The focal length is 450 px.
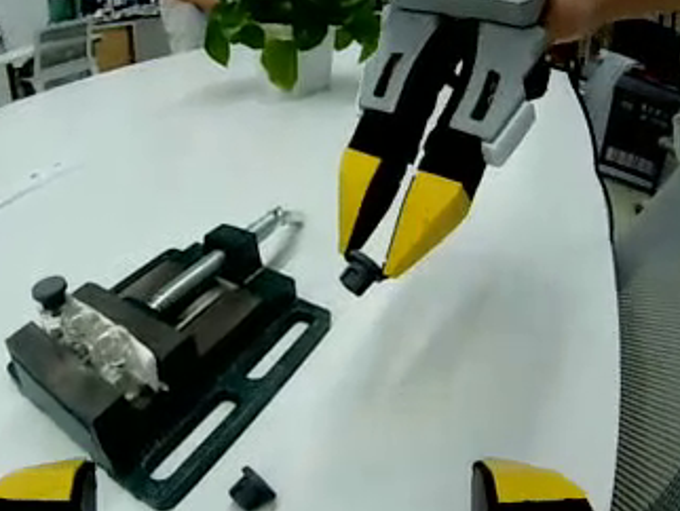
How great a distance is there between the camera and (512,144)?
0.587 feet

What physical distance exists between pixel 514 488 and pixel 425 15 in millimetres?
203

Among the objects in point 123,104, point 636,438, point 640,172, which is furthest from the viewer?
point 640,172

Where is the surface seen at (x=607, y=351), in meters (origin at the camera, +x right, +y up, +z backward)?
(0.183, -0.061, -0.260)

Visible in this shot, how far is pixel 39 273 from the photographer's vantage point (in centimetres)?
28.7

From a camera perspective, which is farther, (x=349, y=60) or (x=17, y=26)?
(x=17, y=26)

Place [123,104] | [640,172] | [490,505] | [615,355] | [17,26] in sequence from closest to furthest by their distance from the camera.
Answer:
[490,505]
[615,355]
[123,104]
[640,172]
[17,26]

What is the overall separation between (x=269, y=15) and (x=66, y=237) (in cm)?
50.3

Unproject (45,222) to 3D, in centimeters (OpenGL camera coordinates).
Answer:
(-27.4, 3.5, -35.5)

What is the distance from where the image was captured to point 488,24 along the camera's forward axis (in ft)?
0.592

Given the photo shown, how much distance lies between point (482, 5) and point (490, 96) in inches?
1.64

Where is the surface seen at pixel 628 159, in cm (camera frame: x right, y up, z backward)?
(180.7, 60.5, -232.2)

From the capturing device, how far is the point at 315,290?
29.5cm

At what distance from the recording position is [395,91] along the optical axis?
0.657ft

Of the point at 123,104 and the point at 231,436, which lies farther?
the point at 123,104

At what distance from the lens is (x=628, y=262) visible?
347mm

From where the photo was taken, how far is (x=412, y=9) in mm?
200

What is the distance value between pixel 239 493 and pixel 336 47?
0.826 m

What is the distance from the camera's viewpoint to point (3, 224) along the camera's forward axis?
1.147ft

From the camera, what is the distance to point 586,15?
0.181 m

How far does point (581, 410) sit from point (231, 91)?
0.779 metres

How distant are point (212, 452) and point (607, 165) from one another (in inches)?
113.49

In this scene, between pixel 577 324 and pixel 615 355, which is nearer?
pixel 615 355
